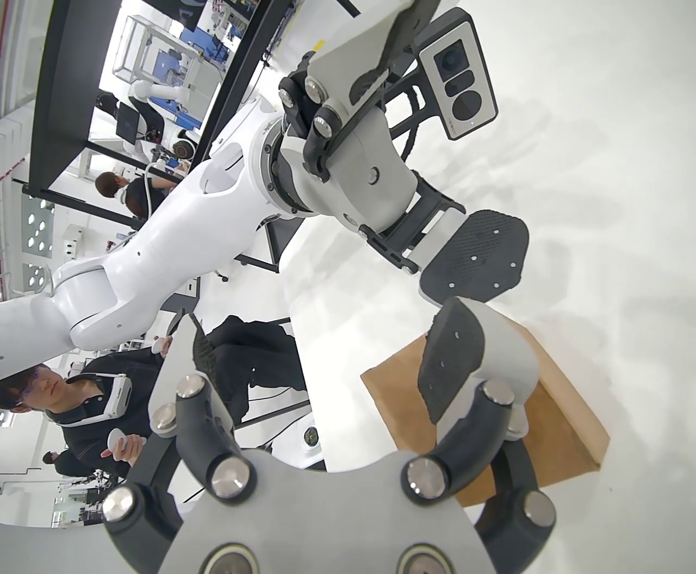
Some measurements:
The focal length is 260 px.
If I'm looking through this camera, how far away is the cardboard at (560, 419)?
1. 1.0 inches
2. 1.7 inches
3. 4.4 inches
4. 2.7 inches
3. 4.4 inches
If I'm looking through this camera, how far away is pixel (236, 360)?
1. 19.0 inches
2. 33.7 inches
2. 33.7 inches
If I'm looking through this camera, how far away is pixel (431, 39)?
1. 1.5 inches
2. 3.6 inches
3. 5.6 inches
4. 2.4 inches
3. 5.6 inches
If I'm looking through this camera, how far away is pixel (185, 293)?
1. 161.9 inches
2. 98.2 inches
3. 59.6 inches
2. 98.2 inches
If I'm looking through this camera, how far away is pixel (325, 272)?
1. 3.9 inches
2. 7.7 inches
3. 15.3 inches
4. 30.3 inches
3. 15.3 inches
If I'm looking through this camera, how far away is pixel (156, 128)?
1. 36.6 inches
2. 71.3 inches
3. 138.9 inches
2. 71.3 inches
